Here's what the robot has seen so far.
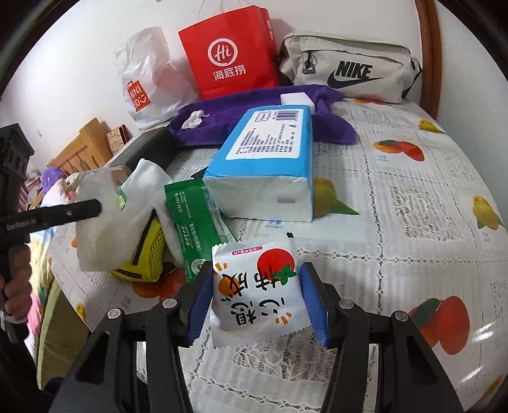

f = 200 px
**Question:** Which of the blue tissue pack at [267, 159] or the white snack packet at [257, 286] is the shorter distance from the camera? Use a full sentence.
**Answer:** Of the blue tissue pack at [267, 159] and the white snack packet at [257, 286], nearest the camera position is the white snack packet.

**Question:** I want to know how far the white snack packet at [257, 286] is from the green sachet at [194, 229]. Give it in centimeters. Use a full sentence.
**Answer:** The distance from the white snack packet at [257, 286] to the green sachet at [194, 229] is 9.5cm.

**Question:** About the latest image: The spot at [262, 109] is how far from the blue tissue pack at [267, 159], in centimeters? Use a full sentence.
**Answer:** As the crow flies, the blue tissue pack at [267, 159] to the spot at [262, 109] is 12.1cm.

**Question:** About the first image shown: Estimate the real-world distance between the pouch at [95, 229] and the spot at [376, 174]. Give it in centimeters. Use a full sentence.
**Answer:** The Euclidean distance from the pouch at [95, 229] to the spot at [376, 174] measures 31.3cm.

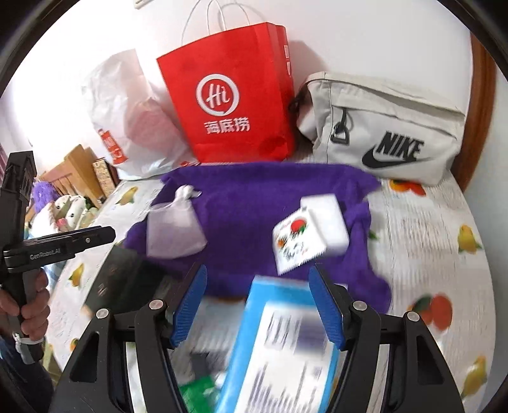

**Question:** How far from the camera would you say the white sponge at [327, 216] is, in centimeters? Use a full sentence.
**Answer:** The camera sees the white sponge at [327, 216] at a depth of 23.3cm.

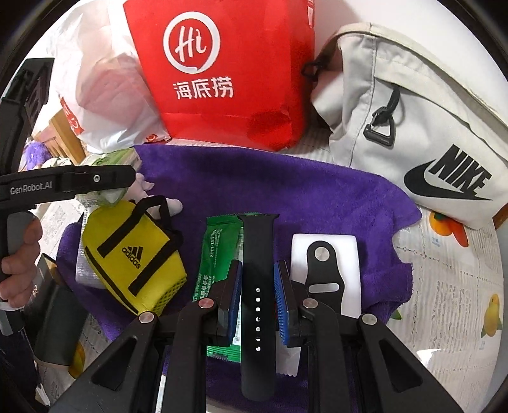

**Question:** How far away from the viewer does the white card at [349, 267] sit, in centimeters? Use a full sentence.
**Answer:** The white card at [349, 267] is at a depth of 12.0cm.

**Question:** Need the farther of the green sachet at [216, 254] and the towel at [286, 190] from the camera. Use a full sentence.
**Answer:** Checking the green sachet at [216, 254] against the towel at [286, 190], the farther from the camera turns out to be the towel.

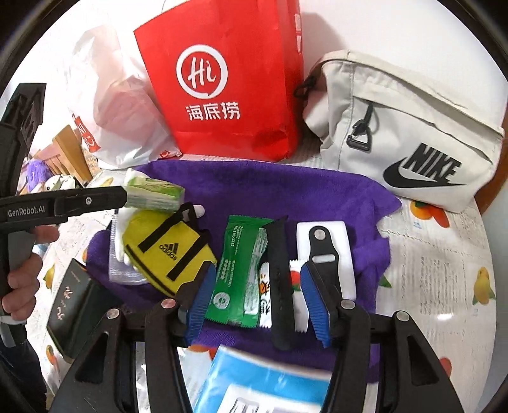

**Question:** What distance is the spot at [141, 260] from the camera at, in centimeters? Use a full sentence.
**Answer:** In this image, the depth of the spot at [141, 260] is roughly 17.3cm.

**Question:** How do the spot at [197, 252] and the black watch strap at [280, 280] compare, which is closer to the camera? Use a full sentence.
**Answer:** Of the spot at [197, 252] and the black watch strap at [280, 280], nearest the camera position is the black watch strap at [280, 280].

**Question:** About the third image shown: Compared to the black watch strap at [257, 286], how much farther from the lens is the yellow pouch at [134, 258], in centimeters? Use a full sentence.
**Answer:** The depth of the yellow pouch at [134, 258] minus the depth of the black watch strap at [257, 286] comes out to 2.8cm.

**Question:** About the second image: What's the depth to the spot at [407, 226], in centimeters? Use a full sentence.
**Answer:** The depth of the spot at [407, 226] is 23.8cm.

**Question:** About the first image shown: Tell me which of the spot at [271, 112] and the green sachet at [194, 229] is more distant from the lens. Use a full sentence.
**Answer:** Given the spot at [271, 112] and the green sachet at [194, 229], the farther one from the lens is the spot at [271, 112].

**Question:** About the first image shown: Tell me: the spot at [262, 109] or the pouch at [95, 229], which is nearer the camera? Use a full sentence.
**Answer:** Of the spot at [262, 109] and the pouch at [95, 229], the one in front from the camera's view is the pouch at [95, 229].

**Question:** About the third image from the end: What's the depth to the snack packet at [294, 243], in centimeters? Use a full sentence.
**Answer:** Along the camera's viewing axis, the snack packet at [294, 243] is 22.9cm out.

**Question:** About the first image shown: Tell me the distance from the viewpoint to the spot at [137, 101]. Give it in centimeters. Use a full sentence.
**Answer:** From where the picture was taken, the spot at [137, 101] is about 43.7cm away.

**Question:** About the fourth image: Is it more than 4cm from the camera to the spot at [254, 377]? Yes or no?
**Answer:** yes

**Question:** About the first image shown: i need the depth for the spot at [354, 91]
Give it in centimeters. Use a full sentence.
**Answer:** The distance from the camera to the spot at [354, 91] is 35.7cm.

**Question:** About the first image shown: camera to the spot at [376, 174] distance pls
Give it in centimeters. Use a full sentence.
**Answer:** Relative to the camera, the spot at [376, 174] sits at a depth of 19.9cm.

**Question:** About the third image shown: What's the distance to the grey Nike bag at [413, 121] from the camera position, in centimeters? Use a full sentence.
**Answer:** Looking through the camera, the grey Nike bag at [413, 121] is about 12.4cm away.

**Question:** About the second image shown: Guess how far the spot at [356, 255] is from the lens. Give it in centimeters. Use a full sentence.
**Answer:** The camera sees the spot at [356, 255] at a depth of 19.7cm.

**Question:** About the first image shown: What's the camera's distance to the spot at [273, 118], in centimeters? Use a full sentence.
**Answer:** The distance from the camera to the spot at [273, 118] is 20.5cm.

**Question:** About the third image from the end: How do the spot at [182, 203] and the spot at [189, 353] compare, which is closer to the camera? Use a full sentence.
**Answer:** In the comparison between the spot at [182, 203] and the spot at [189, 353], the closer to the camera is the spot at [189, 353].

